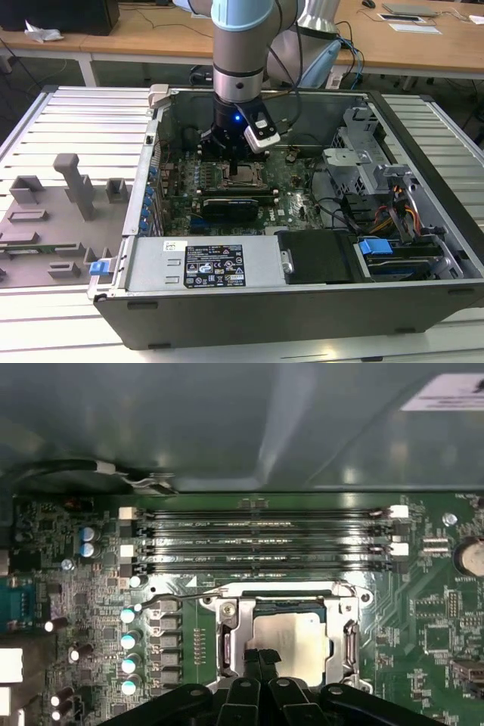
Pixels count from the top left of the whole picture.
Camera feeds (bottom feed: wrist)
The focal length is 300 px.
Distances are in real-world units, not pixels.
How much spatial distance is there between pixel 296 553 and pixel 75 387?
134 millimetres

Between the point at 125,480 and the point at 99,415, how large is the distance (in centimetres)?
6.4

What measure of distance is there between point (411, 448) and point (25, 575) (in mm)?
207

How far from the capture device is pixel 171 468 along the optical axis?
144 mm

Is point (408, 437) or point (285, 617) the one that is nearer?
point (408, 437)

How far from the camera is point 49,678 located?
176 millimetres

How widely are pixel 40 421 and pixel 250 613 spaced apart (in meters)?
0.129

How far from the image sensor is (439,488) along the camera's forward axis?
0.174 metres

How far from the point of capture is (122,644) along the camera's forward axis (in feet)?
0.554

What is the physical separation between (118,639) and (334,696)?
0.419 feet

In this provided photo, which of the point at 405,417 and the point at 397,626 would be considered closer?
the point at 405,417

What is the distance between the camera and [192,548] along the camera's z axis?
17.6cm

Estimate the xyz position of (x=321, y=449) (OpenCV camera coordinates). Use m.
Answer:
(0.029, -0.036, 0.108)

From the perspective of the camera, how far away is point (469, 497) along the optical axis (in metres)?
0.180

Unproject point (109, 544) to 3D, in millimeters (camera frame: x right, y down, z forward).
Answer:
(-77, -2, 177)

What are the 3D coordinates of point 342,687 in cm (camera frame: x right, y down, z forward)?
(3.8, 5.2, 11.1)

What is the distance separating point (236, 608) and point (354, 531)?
8.3cm

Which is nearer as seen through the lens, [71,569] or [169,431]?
[169,431]

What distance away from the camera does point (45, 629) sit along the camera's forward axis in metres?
0.174

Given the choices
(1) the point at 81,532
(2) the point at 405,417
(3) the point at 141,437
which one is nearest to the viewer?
(2) the point at 405,417

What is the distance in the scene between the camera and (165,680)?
0.562 ft

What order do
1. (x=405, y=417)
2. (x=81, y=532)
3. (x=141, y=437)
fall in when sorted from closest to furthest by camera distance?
(x=405, y=417), (x=141, y=437), (x=81, y=532)

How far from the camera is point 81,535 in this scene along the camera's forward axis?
16.9 cm
